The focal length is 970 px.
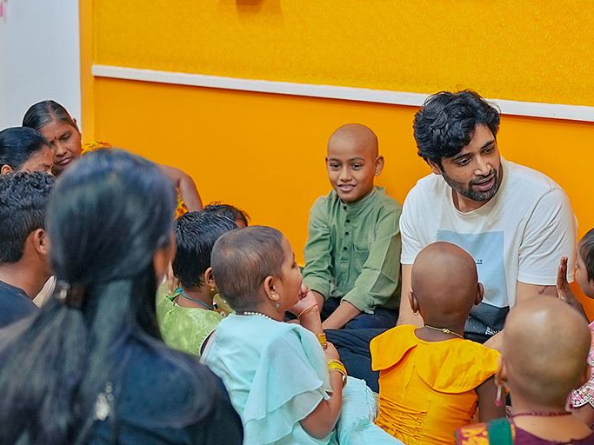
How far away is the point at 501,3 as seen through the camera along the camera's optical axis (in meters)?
3.54

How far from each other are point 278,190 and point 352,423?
2.03 meters

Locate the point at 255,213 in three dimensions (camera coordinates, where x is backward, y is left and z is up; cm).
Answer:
(-449, 19, 4)

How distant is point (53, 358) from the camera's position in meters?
1.30

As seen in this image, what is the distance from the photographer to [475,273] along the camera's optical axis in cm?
250

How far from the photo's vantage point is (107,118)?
5059 mm

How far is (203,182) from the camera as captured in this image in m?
4.70

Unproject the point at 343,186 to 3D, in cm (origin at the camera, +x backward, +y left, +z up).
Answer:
(-354, -17, 13)

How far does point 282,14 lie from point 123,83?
113 cm

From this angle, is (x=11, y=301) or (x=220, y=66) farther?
(x=220, y=66)

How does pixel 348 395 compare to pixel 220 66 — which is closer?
pixel 348 395

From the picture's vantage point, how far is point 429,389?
2452mm

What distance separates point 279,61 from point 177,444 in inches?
123

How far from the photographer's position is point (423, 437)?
248 centimetres

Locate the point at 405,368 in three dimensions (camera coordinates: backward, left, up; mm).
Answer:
(-2488, -275, -369)

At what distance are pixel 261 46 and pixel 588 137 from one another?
5.15 feet

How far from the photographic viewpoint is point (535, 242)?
3.06 meters

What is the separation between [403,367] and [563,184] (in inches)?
52.3

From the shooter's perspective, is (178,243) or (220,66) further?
(220,66)

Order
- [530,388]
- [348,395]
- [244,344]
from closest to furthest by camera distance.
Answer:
[530,388] < [244,344] < [348,395]

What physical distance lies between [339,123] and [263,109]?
17.2 inches

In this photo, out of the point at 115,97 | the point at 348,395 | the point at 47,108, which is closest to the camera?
the point at 348,395

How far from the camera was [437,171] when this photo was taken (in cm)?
314
